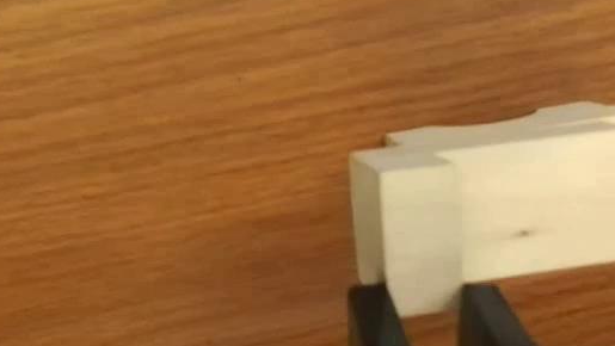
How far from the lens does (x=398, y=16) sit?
27.1 cm

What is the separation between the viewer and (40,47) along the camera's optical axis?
265 millimetres

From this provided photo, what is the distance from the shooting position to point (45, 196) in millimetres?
273

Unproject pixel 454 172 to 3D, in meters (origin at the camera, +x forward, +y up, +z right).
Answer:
(0.170, 0.000, 0.028)

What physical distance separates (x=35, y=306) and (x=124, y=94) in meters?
0.074

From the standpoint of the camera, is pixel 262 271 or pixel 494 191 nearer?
pixel 494 191

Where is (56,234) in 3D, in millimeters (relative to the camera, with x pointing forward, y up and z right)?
(275, -20, -79)

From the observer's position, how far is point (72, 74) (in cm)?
26.7

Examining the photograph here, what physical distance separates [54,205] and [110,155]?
24mm

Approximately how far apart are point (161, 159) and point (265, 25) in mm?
52

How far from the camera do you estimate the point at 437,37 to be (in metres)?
0.273

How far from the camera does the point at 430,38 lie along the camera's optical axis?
0.273 metres

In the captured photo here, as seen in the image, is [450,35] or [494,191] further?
[450,35]

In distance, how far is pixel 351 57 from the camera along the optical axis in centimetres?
27.2

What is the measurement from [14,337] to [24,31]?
97mm

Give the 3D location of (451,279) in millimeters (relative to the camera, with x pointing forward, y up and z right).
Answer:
(175, -22, 29)

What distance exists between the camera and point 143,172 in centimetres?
27.4

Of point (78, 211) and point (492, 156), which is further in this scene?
point (78, 211)

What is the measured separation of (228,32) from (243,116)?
25mm

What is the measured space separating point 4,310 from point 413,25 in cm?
15.8

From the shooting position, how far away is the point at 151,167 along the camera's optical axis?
0.899 feet
